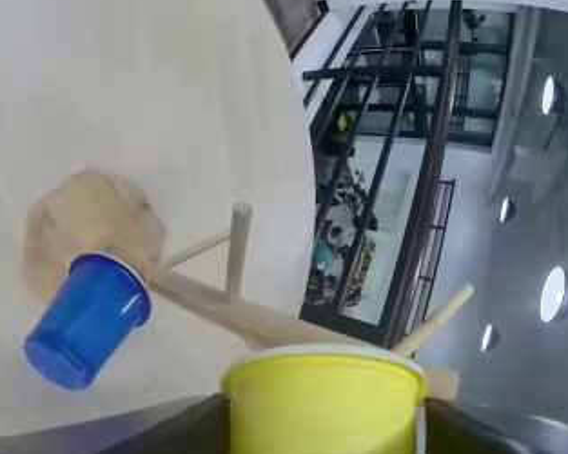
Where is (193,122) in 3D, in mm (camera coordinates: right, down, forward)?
(-122, -140, 360)

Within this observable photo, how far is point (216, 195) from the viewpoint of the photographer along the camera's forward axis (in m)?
0.414

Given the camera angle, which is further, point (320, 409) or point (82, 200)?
point (82, 200)

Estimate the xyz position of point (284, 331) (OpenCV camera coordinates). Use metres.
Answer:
(-0.001, 0.054, 0.137)

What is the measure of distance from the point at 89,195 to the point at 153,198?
0.263ft

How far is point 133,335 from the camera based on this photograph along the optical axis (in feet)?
1.054

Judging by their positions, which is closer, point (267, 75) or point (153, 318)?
point (153, 318)

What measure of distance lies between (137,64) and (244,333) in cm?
31.5

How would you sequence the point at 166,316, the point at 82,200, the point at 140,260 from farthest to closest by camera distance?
the point at 166,316 > the point at 82,200 > the point at 140,260

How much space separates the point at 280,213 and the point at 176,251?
0.778ft

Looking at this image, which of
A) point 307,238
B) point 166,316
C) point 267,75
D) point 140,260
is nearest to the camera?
point 140,260

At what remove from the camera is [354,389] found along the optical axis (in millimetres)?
63

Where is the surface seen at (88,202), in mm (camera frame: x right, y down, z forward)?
(-200, -29, 258)

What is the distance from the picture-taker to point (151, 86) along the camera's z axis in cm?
30.3

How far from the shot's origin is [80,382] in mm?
139

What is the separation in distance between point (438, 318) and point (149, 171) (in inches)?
13.10

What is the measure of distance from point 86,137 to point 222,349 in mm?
384

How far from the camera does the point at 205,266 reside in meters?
0.413

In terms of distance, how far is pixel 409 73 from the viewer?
1.277 metres

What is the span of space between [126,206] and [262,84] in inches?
11.74

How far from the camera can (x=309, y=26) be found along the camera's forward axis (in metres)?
1.731

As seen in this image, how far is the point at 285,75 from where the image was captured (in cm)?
49.4
